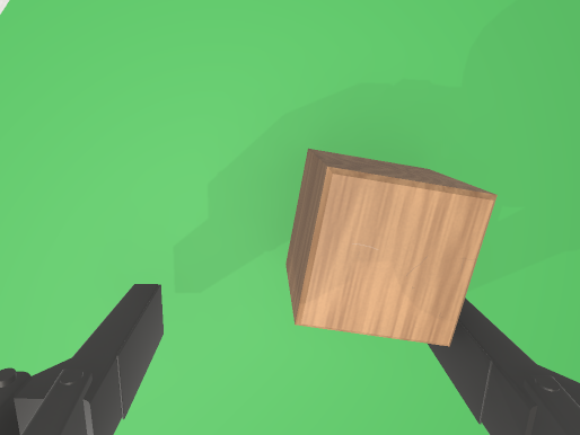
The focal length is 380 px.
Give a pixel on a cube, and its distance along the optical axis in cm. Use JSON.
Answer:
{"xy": [384, 248], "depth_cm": 10.6}

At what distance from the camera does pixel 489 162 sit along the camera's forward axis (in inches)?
5.89

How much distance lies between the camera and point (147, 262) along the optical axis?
15.1 cm

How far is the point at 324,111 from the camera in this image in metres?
0.139

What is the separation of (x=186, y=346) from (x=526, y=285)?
0.471ft

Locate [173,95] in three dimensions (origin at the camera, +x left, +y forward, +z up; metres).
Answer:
(0.042, 0.134, 0.044)

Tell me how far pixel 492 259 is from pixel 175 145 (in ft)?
0.438

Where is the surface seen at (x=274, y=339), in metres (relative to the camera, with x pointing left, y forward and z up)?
(0.007, 0.165, -0.051)

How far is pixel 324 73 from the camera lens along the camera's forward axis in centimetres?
13.6

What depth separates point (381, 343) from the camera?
0.169 meters

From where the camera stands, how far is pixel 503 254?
161mm

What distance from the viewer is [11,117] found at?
132 mm

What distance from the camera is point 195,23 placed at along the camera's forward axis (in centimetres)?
12.8

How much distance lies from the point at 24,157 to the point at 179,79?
0.065m

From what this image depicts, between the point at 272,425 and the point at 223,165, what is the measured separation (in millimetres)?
119
